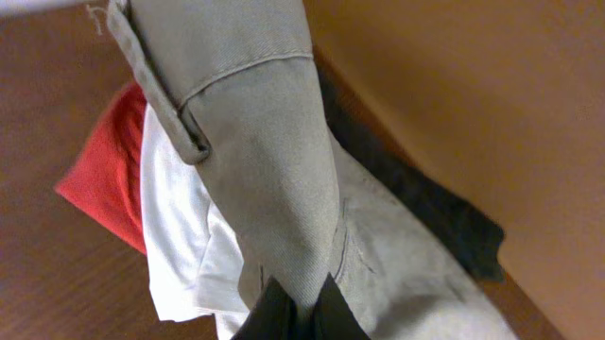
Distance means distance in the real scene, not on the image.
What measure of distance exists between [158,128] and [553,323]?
0.513 meters

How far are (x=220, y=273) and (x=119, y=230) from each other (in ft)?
0.277

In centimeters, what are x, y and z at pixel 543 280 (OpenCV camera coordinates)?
(30.1, 13.9, 37.5)

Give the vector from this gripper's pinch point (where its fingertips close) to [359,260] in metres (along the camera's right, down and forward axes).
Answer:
(0.046, 0.035, 0.140)

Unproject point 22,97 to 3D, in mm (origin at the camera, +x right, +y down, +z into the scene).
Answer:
(-226, -58, 247)

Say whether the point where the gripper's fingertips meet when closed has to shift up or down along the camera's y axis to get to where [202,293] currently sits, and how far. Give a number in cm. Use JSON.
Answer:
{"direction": "down", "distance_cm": 5.5}

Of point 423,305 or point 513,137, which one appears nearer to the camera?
point 423,305

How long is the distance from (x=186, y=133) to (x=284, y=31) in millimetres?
53

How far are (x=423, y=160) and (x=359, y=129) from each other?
10.4 cm

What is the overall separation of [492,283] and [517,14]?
301mm

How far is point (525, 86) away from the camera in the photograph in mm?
291

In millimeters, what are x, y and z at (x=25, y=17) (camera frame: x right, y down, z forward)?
(-246, -136, 274)

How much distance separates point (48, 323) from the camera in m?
0.200

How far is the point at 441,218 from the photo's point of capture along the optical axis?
0.372 meters

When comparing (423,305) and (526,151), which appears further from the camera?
(526,151)

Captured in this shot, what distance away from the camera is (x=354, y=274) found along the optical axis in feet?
0.765

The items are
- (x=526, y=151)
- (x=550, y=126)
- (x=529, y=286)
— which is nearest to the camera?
(x=550, y=126)

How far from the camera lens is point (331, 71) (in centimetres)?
41.7

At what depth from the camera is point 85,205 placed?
22.9 cm

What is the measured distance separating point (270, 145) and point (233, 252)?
0.160 m

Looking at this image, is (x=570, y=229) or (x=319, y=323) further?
(x=570, y=229)

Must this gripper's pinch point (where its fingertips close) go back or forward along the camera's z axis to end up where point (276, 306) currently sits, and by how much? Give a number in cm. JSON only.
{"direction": "back", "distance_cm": 2.8}

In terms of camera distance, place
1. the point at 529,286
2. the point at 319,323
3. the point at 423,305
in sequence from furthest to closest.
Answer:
1. the point at 529,286
2. the point at 423,305
3. the point at 319,323

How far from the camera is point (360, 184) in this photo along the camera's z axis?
0.259 meters

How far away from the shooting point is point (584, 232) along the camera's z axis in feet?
1.054

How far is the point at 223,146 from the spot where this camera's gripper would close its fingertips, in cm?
4.9

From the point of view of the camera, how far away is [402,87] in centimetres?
37.4
